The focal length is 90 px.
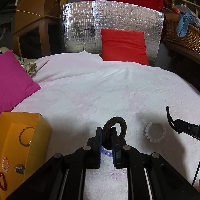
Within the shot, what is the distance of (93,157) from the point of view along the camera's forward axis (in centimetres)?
6.7

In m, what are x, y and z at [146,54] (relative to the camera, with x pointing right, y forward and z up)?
(0.401, 0.694, 0.408)

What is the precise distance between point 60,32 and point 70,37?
131 millimetres

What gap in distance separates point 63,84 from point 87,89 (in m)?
0.133

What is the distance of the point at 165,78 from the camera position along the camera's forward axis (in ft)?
1.486

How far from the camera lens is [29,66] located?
38.5 cm

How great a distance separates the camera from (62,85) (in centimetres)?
38.9

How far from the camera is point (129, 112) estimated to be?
10.18 inches

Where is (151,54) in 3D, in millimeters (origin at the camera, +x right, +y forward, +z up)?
(538, 824, 495)

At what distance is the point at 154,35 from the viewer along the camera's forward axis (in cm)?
66.9

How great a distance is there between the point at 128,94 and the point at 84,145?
219mm

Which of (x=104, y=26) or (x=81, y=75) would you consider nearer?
(x=81, y=75)

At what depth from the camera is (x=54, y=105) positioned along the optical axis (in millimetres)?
287

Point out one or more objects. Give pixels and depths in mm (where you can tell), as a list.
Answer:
- orange box (38,132): 152 mm
- white bead bracelet (157,141)
- wicker basket (188,36)
- white bedspread (105,85): 362 mm
- thick dark brown hair tie (115,121)
- purple bead bracelet (107,153)

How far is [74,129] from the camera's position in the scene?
0.720 feet

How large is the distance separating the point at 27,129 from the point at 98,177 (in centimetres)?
22.9

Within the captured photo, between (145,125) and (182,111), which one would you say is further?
(182,111)

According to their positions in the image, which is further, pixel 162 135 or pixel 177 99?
pixel 177 99
